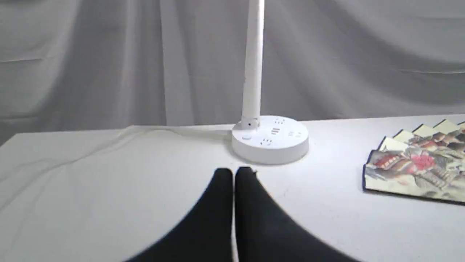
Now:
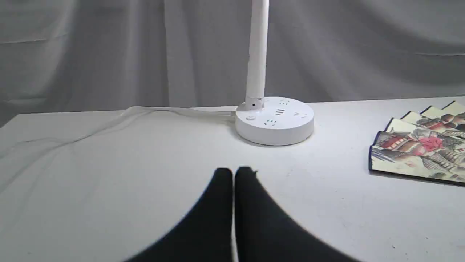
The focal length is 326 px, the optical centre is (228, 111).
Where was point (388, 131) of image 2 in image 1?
[381, 149]
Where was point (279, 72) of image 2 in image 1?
[274, 89]
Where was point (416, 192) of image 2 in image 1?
[409, 211]
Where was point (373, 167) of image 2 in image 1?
[367, 186]
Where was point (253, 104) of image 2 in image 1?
[249, 124]
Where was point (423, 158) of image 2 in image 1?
[415, 177]
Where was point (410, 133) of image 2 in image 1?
[403, 151]
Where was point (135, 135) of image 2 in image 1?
[132, 154]
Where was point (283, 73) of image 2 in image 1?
[278, 91]
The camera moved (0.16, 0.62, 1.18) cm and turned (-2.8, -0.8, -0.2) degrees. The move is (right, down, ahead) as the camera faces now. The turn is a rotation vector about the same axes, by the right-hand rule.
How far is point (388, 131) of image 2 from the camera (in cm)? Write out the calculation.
In image 1: (381, 149)
Lens distortion: small
Without the rotation = (381, 149) rotated by (2.8, 0.8, 0.2) degrees = (386, 134)
Parallax in y = 134 - 131 = 3 px, too small to triangulate
Depth by eye ≈ 57.4 cm
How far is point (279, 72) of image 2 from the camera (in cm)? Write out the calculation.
In image 1: (274, 89)
Lens distortion: small
Without the rotation = (274, 89) rotated by (2.8, 0.8, 0.2) degrees = (279, 73)
Parallax in y = 73 - 72 = 1 px, too small to triangulate
Depth by eye ≈ 145.5 cm
